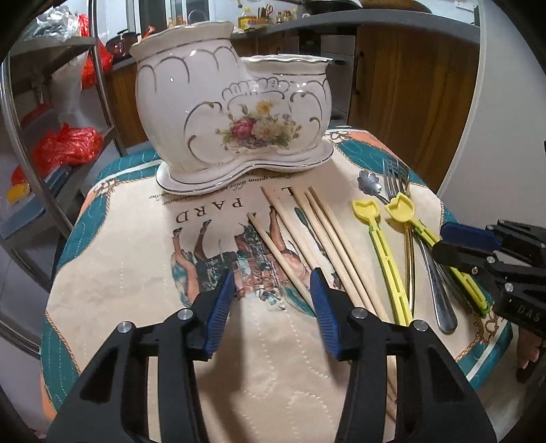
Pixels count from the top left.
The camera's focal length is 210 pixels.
Compute the depth of the cloth at (137, 272) in camera coordinates. Answer in a sentence. -> The cloth at (137, 272) sits about 134 millimeters away.
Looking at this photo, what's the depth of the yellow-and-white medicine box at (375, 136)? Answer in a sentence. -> I can't find the yellow-and-white medicine box in this picture.
